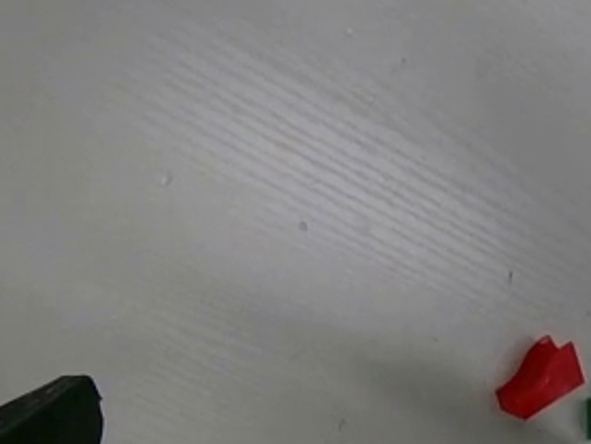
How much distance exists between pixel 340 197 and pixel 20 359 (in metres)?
0.117

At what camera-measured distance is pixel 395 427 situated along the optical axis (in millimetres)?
308

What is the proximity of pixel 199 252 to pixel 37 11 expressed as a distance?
8.6cm

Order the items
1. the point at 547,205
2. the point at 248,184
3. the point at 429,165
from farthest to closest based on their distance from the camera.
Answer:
the point at 547,205, the point at 429,165, the point at 248,184

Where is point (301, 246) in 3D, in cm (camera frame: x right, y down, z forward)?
(0.3, 0.9, 29.1)

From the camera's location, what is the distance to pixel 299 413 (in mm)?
294

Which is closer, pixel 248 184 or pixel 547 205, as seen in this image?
pixel 248 184

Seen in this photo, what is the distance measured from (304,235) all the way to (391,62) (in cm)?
6.9

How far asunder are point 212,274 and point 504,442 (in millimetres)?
141

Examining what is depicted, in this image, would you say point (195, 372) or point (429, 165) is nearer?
point (195, 372)

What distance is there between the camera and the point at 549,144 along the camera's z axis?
0.325m

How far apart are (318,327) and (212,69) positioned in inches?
3.71

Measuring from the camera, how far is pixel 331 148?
0.961ft

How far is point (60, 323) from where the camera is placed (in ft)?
0.864

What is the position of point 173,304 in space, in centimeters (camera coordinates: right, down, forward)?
(-3.9, 2.7, 27.6)

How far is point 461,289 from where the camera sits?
31.5 centimetres

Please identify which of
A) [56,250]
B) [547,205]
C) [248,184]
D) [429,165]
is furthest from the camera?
[547,205]

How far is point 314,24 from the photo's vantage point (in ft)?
0.946

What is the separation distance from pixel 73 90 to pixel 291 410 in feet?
0.418

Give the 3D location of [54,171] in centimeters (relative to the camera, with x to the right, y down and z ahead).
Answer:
(-7.2, -1.5, 26.1)

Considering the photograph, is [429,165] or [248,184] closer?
[248,184]

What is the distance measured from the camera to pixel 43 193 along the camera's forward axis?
0.260m

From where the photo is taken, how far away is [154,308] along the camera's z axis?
27.4 centimetres
